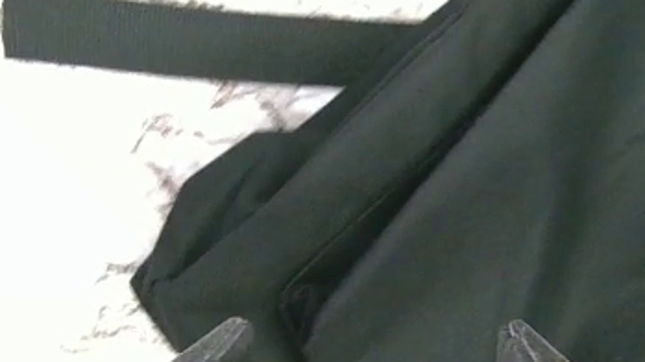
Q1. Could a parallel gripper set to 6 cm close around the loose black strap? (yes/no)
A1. yes

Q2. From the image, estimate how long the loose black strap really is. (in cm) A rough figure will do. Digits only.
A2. 12

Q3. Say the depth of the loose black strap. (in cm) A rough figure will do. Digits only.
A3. 25

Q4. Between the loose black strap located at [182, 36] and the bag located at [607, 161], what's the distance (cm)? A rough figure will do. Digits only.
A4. 16

